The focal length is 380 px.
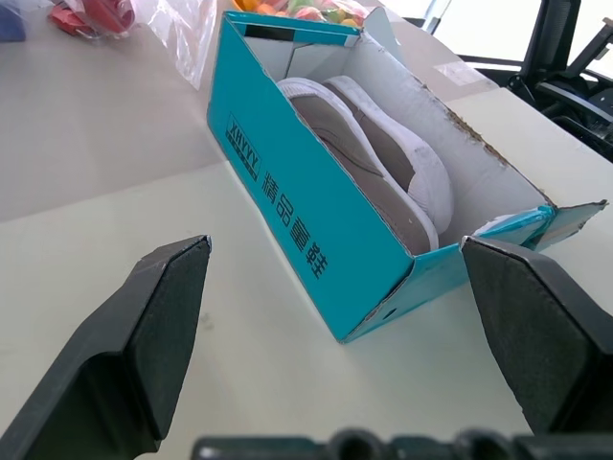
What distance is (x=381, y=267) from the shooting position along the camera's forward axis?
0.595 feet

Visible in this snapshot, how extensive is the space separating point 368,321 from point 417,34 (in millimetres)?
665

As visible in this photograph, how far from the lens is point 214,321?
0.679ft

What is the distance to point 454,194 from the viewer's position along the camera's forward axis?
0.281 metres

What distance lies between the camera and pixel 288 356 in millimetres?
207

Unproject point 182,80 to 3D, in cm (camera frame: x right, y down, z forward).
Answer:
(-11.6, -14.5, 35.8)

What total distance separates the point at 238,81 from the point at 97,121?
0.116m

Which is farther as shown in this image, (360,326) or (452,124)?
(452,124)

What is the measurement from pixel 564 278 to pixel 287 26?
289mm

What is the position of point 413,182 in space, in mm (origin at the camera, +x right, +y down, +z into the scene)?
(75, -34, 261)

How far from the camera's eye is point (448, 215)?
10.41 inches

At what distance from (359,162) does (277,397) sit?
6.01 inches

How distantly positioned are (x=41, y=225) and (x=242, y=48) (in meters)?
0.163

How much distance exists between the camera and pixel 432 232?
0.241 m

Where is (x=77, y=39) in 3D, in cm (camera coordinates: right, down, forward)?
(-21.2, -18.0, 34.8)

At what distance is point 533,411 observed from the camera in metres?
0.073

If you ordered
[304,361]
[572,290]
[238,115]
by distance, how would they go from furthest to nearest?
[238,115] → [304,361] → [572,290]

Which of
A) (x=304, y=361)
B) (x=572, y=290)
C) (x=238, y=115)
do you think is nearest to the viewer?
(x=572, y=290)

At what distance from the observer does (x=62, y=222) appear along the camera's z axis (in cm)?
21.6

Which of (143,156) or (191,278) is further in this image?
(143,156)

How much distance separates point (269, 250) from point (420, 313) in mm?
111

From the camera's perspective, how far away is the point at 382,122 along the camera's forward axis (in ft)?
0.916

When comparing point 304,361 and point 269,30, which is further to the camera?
point 269,30
